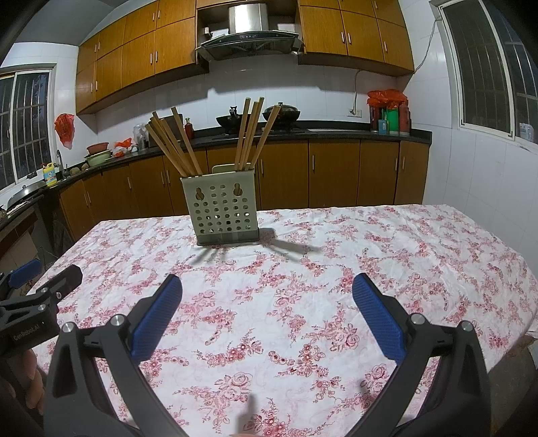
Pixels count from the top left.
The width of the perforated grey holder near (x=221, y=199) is 5.1 inches.
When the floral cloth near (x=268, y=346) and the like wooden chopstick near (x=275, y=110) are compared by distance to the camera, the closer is the floral cloth.
